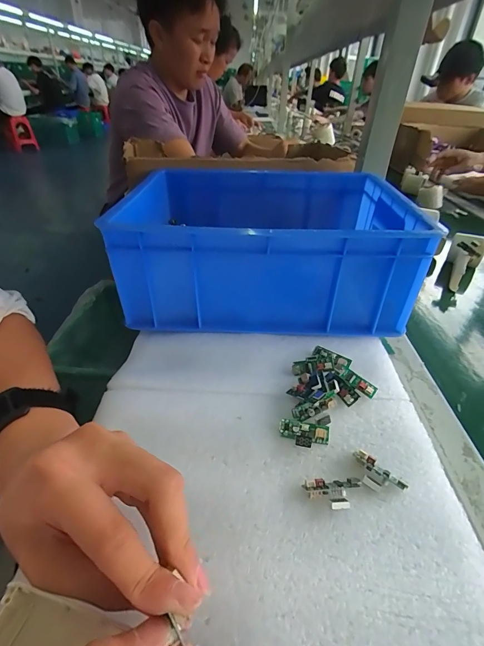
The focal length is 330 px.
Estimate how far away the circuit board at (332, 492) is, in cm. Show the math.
Edges: (301, 486), (362, 484)
Physical size ≈ 4.1 cm
Size in the image = √((362 − 301)² + (486 − 484)²) = 61 px
Distance = focal length × physical size ÷ size in the image = 330 × 4.1 ÷ 61 = 22.2 cm
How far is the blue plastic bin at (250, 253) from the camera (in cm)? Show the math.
Edges: (96, 224), (446, 233)
Physical size ≈ 46.4 cm
Size in the image = √((446 − 96)² + (233 − 224)²) = 350 px
Distance = focal length × physical size ÷ size in the image = 330 × 46.4 ÷ 350 = 43.7 cm
